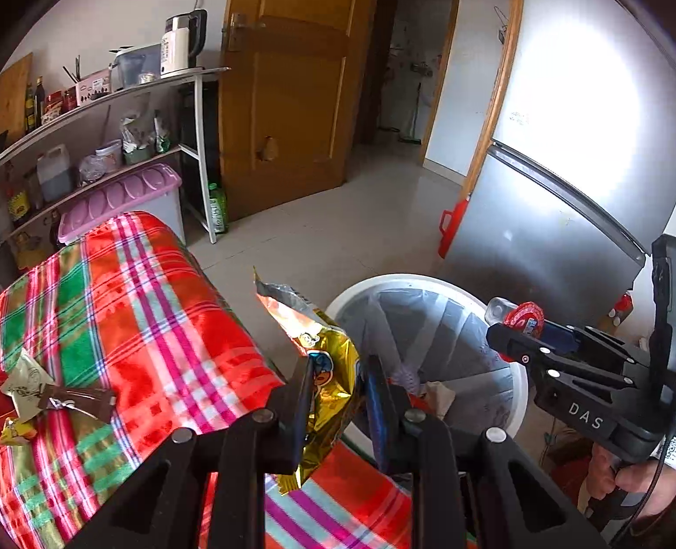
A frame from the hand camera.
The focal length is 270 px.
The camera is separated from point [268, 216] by 1276 millimeters.
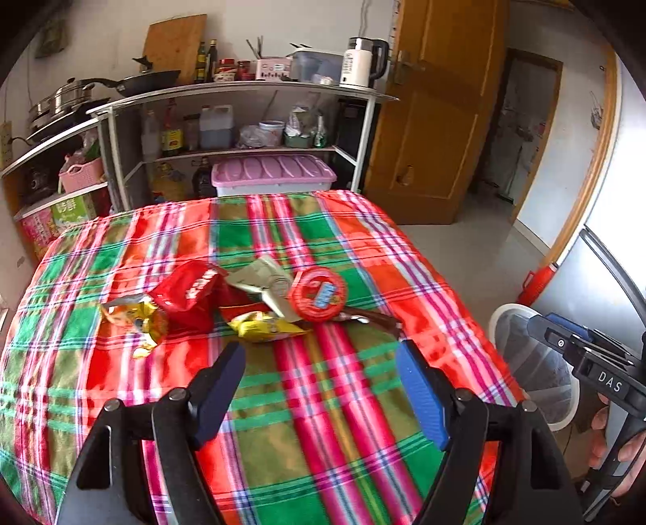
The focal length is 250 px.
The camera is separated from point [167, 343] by 178 millimeters.
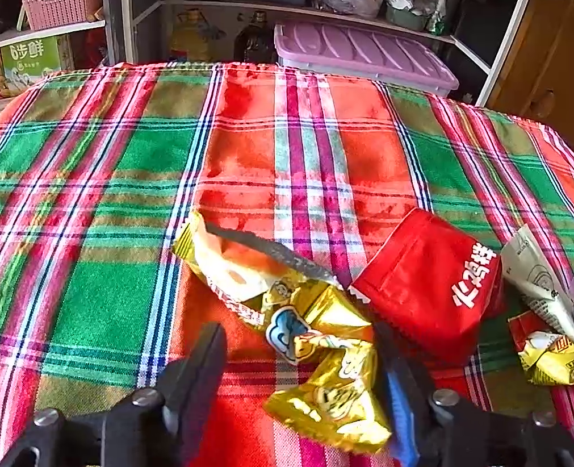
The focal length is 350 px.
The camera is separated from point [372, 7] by 911 millimeters.
